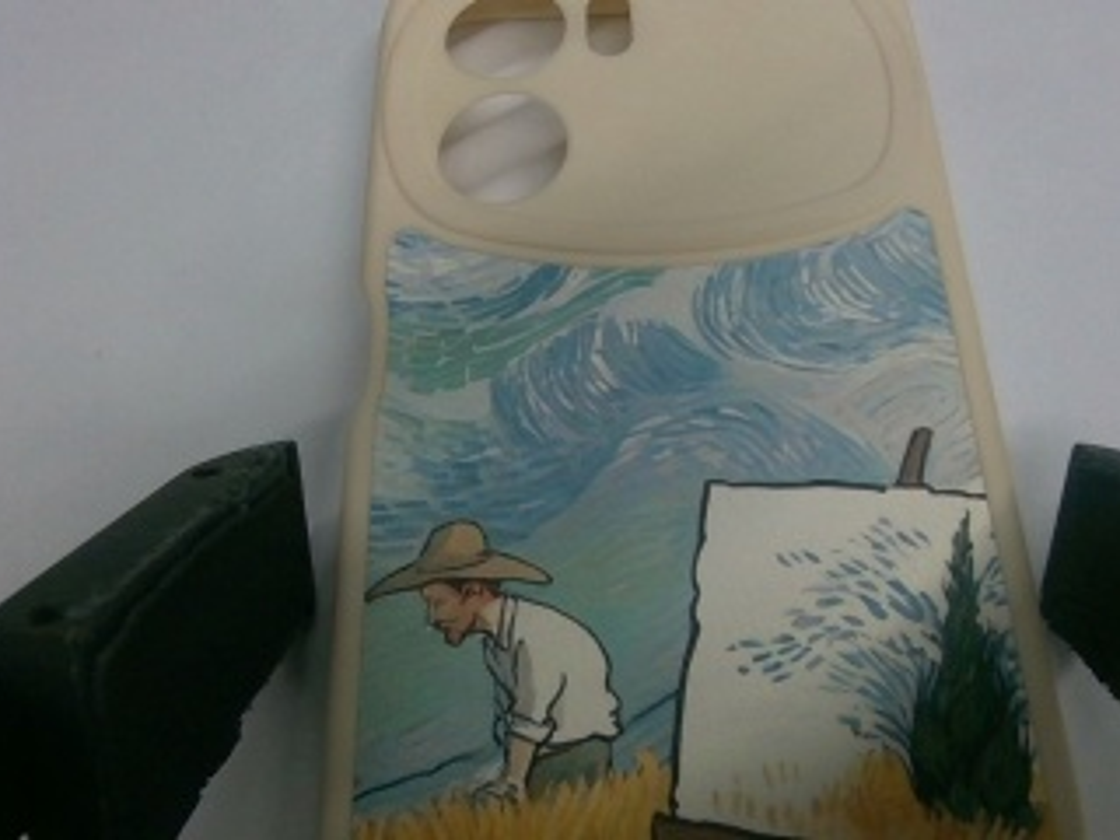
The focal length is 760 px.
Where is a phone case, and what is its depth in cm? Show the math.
Location: (687, 628)
Edge pixels: (358, 420), (995, 420)
Span in pixels = 995 − 358 = 637 px
Real span ≈ 7.9 cm
Distance = focal length × real span / span in pixels = 760 × 7.9 / 637 = 9.4 cm
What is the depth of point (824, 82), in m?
0.11
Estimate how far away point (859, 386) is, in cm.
9.5
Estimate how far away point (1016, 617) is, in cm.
8.6
